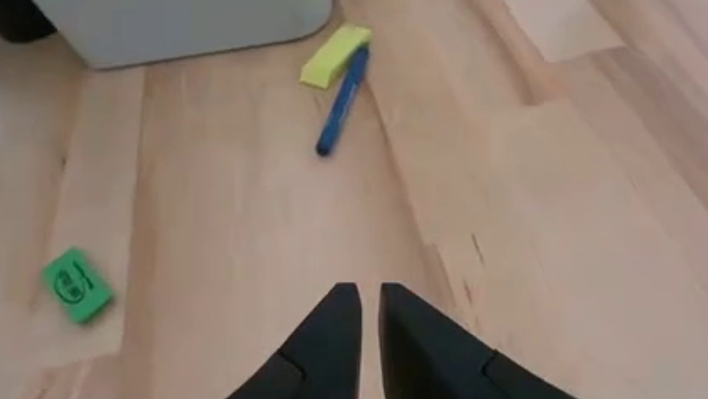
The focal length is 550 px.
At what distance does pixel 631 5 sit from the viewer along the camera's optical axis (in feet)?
1.037

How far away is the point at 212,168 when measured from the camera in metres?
0.293

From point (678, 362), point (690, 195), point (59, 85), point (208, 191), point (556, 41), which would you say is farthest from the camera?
point (59, 85)

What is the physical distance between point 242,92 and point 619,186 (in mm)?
211

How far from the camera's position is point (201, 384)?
0.215 metres

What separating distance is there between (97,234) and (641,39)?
0.304 metres

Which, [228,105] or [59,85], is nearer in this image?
[228,105]

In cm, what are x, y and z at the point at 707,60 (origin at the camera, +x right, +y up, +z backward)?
(17.5, 6.9, -27.9)

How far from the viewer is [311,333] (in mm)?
80

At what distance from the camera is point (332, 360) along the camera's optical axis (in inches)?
2.80

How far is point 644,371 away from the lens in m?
0.192

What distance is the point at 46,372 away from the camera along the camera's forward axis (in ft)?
0.755

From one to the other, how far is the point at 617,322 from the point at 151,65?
317mm

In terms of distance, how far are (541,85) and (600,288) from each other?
120 millimetres

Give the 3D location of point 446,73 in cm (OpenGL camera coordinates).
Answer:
(5.1, 7.0, -30.8)

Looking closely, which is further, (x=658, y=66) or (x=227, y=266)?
(x=658, y=66)

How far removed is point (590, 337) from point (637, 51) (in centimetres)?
16.8

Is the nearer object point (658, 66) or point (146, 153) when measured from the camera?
point (658, 66)

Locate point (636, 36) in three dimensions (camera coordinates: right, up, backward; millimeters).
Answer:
(150, 87, -299)

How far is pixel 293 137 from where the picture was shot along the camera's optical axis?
0.296 metres

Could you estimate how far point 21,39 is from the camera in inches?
16.40

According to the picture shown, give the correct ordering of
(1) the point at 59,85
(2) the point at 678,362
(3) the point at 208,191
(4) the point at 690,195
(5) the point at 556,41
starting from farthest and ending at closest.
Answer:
(1) the point at 59,85 > (5) the point at 556,41 > (3) the point at 208,191 > (4) the point at 690,195 > (2) the point at 678,362

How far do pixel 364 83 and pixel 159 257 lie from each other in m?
0.148
